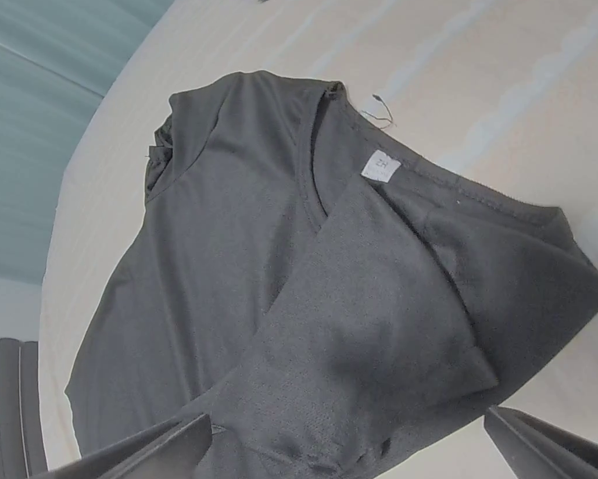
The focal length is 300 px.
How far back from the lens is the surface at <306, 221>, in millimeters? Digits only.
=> 191
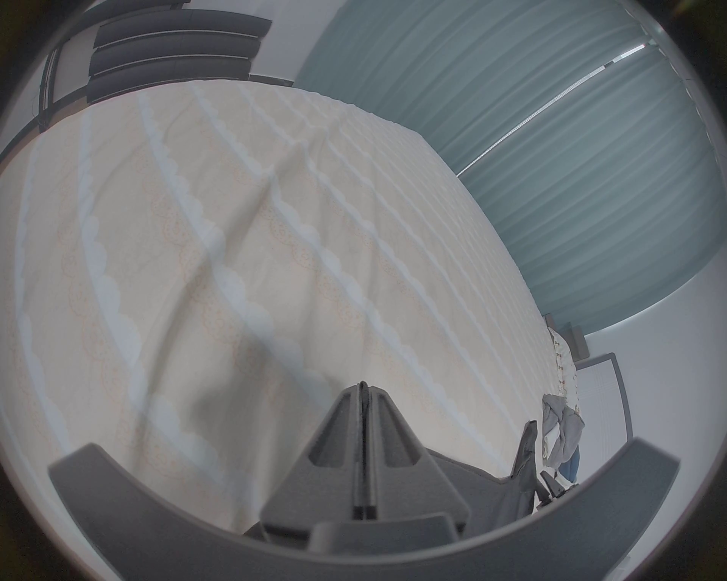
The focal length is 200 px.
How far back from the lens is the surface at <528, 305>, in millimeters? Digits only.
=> 706
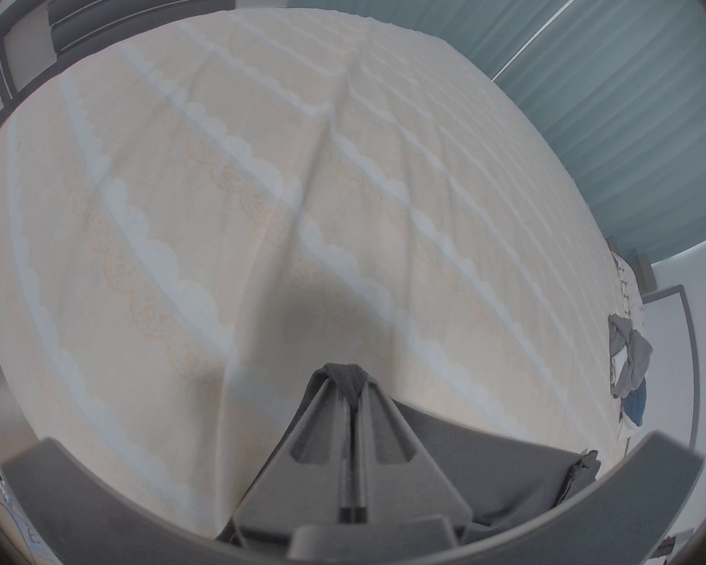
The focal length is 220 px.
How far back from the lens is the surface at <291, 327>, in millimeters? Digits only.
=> 105
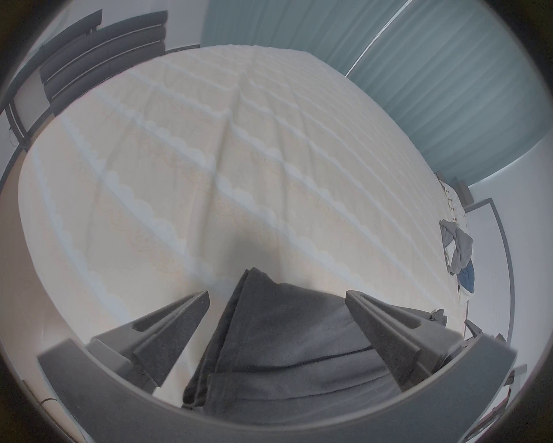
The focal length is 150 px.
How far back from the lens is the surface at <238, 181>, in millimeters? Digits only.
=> 151
